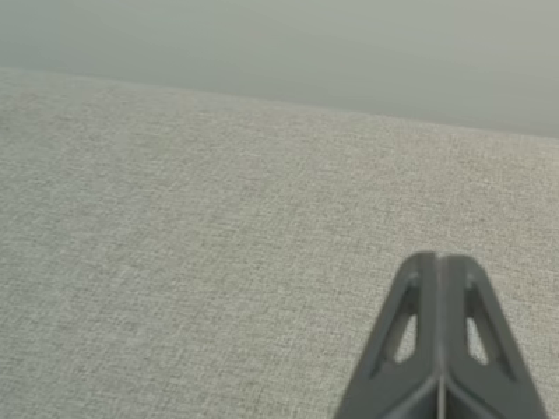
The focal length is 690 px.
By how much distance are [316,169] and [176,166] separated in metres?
0.077

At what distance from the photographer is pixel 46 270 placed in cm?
33.4

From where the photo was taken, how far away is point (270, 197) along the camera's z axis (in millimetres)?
373

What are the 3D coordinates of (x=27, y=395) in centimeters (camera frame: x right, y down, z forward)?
(-9.2, 7.0, 27.8)

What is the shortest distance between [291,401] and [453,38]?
1.503 ft

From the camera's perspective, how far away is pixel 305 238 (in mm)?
342

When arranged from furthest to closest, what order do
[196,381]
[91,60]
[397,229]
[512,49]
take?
[91,60] > [512,49] > [397,229] > [196,381]

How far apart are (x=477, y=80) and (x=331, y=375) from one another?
0.447 m

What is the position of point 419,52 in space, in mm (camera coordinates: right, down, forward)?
(135, -151, 646)

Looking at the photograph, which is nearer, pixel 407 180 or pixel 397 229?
pixel 397 229

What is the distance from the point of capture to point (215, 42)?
0.728 m

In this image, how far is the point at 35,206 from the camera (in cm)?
37.5

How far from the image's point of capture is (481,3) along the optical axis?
59.6 centimetres

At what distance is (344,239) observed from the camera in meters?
0.338

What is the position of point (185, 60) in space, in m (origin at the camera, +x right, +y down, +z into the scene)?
(-0.095, -0.157, 0.755)

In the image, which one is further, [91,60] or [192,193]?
[91,60]

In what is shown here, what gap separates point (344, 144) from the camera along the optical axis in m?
0.424

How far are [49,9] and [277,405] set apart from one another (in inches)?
25.14

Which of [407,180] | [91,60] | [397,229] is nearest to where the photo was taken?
[397,229]

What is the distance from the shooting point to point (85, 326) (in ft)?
0.995

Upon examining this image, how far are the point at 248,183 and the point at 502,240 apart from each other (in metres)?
0.141

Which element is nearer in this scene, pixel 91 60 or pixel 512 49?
pixel 512 49

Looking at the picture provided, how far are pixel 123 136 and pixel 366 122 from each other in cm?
15.1
